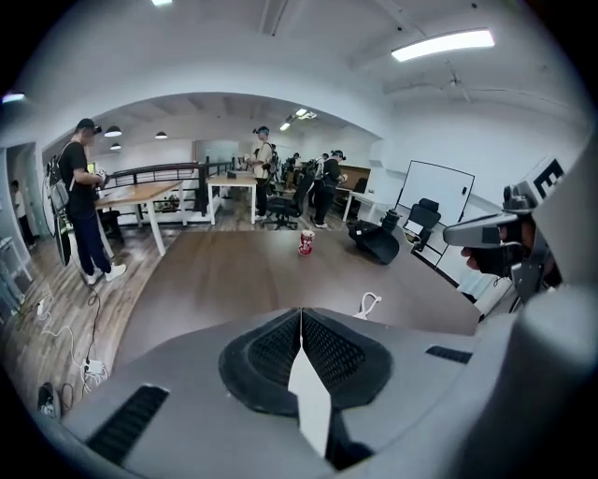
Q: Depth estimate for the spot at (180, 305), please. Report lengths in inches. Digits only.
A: 10.4
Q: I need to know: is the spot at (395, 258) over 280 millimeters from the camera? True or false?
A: True
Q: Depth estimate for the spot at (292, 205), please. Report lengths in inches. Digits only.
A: 83.7
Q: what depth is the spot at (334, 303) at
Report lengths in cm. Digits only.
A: 35.8
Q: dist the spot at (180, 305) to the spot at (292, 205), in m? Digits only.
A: 1.989
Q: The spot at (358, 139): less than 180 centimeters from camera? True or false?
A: False
